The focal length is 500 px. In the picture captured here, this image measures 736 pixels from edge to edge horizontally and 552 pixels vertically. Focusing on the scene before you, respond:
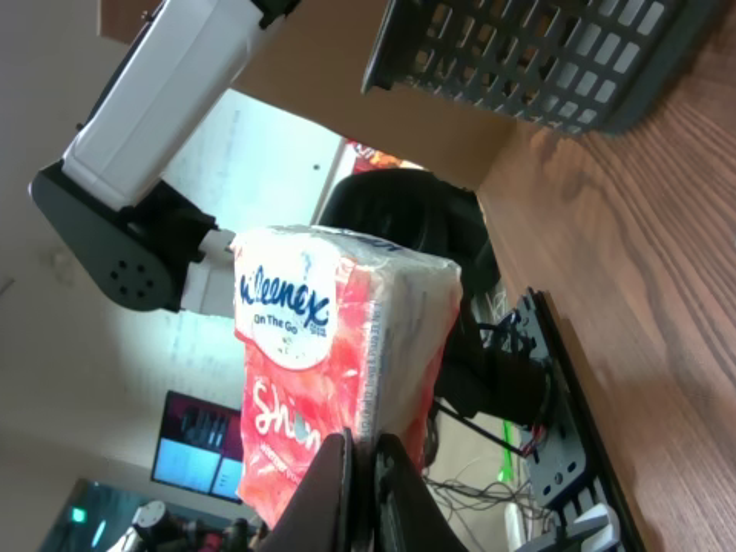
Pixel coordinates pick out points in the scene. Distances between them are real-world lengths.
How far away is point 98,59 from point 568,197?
2341mm

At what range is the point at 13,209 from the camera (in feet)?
8.528

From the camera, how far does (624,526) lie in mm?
348

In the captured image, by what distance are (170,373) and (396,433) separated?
3453 millimetres

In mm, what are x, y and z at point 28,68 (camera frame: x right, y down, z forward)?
(-1546, -946, 2227)

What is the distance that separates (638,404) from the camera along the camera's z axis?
38.5cm

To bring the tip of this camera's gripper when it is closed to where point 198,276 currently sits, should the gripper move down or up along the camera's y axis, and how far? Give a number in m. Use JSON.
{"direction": "up", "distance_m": 0.034}

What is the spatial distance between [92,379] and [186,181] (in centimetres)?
157.6

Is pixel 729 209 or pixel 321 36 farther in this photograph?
pixel 321 36

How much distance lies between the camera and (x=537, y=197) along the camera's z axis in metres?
0.682

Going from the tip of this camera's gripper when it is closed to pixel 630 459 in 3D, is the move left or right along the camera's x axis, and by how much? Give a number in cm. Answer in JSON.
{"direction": "right", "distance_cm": 19.9}

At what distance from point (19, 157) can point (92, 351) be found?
1286 mm

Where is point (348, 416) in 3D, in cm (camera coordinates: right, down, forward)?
(-0.4, 2.6, 9.3)

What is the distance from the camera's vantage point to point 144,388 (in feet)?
10.854

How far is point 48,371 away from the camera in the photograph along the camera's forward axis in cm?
322.0

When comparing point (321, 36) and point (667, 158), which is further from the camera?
point (321, 36)

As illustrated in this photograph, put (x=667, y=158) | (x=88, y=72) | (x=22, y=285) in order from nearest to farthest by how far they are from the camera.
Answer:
(x=667, y=158) → (x=88, y=72) → (x=22, y=285)

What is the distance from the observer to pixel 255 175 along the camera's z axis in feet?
8.671

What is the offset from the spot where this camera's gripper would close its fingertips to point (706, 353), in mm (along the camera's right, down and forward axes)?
(235, 19, 248)

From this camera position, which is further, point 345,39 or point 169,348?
point 169,348

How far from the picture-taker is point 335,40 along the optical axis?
2.483 feet

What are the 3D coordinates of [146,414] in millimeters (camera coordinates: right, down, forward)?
(-1535, 961, 3418)

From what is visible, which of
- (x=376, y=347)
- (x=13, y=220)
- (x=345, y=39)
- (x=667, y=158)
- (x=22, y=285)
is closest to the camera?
(x=376, y=347)

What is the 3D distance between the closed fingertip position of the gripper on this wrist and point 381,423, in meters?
0.009

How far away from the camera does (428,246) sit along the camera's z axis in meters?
1.621

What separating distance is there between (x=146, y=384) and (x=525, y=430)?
331.8cm

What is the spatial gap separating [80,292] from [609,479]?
311.6 centimetres
